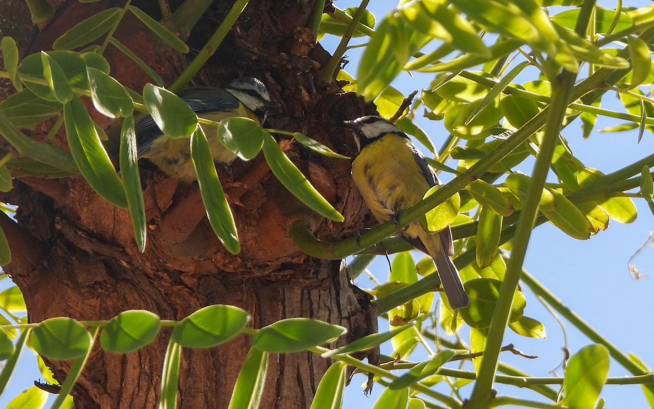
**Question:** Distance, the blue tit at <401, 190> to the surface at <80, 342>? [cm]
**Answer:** 25.9 cm

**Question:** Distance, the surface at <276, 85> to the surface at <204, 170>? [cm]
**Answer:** 13.6 cm

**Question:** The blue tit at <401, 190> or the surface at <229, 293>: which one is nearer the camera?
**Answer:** the surface at <229, 293>

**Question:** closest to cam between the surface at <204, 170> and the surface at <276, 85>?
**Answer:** the surface at <204, 170>

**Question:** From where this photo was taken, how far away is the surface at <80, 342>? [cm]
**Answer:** 28.1 cm

